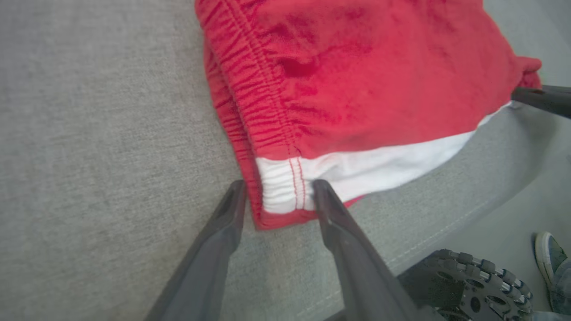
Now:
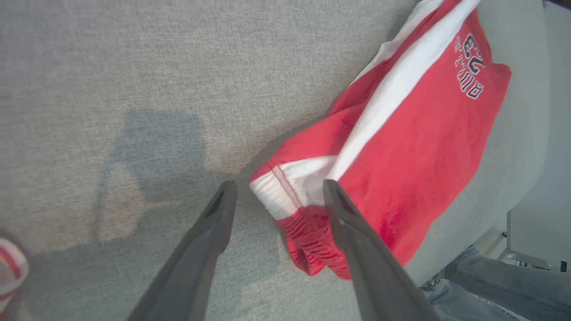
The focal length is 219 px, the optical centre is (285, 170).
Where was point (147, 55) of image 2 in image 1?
out of view
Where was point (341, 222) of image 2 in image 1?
on the gripper
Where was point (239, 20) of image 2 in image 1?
out of view
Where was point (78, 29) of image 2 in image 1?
out of view
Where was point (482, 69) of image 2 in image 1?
out of view
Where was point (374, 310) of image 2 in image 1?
on the gripper
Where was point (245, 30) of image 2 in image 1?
out of view
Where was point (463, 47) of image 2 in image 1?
out of view
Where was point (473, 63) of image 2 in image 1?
out of view
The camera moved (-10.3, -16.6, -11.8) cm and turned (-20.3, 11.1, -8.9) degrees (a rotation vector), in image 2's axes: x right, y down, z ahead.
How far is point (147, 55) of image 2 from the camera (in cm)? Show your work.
Match in image 1: out of view, so can't triangulate
Estimated depth ≈ 10.8 cm
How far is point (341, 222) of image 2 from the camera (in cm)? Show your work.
Match in image 1: it moves with the camera, so can't triangulate
Estimated depth ≈ 7.9 cm
